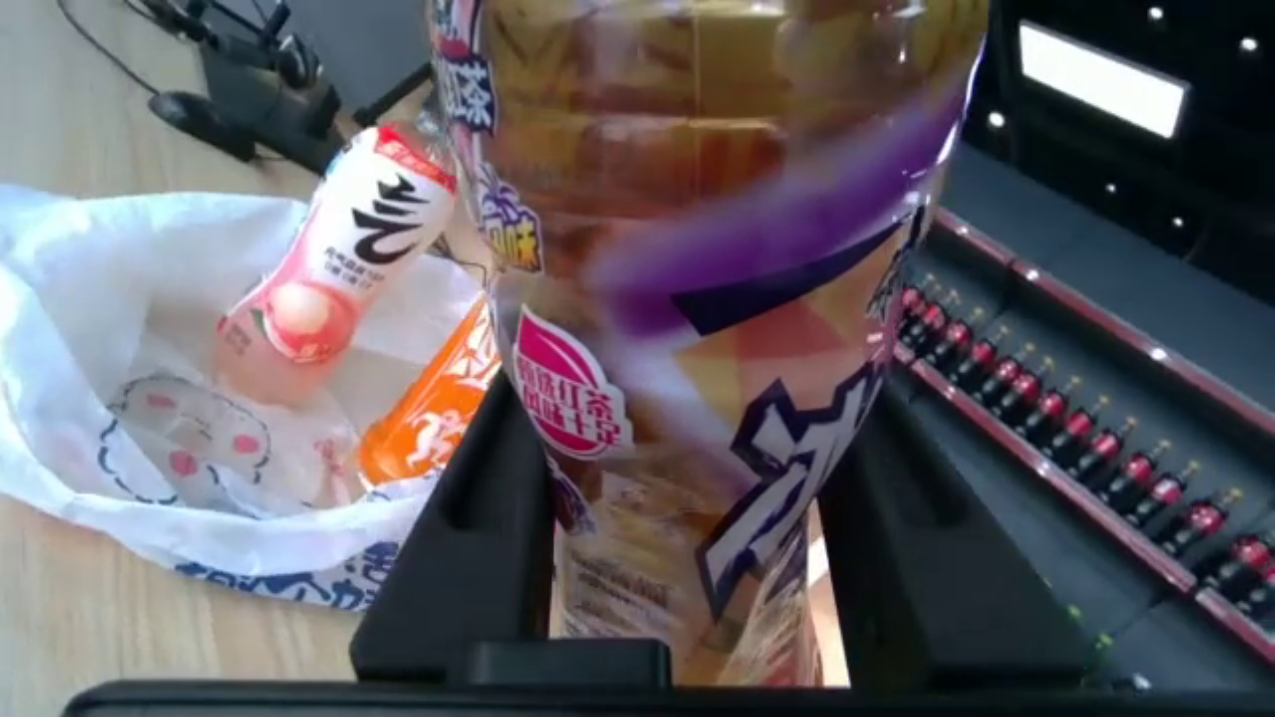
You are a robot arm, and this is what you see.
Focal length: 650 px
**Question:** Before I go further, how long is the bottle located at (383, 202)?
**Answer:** ~0.189 meters

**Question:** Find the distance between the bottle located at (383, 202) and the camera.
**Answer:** ~0.351 meters

